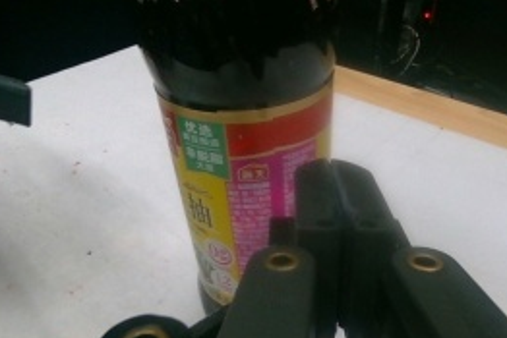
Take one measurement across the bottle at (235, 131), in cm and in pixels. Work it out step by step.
Physical size ≈ 5.4 cm
Edge pixels: (167, 131), (329, 131)
Size in the image = 329 - 167 = 162 px
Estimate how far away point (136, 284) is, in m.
0.23
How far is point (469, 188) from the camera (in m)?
0.30
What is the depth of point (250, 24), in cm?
10.9
